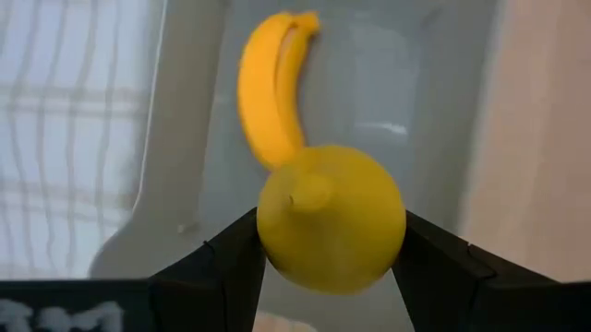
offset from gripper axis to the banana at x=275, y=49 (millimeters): 22 left, then 59 up
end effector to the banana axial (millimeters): 76
